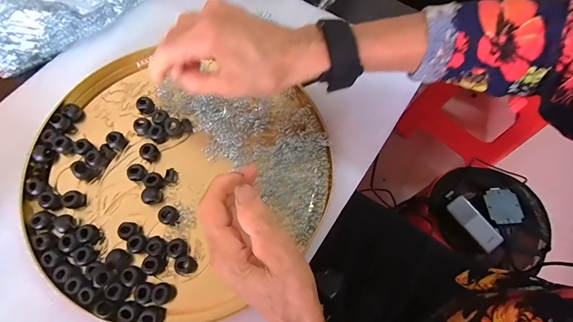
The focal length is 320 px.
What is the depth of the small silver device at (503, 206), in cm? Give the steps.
Opposite edges: (485, 191), (521, 222)
Physical size ~ 10.4 cm
Apparent size = sqrt((521 - 485)**2 + (222 - 191)**2) = 48 px
Depth = focal length * physical size / apparent size = 320 * 10.4 / 48 = 69.3 cm
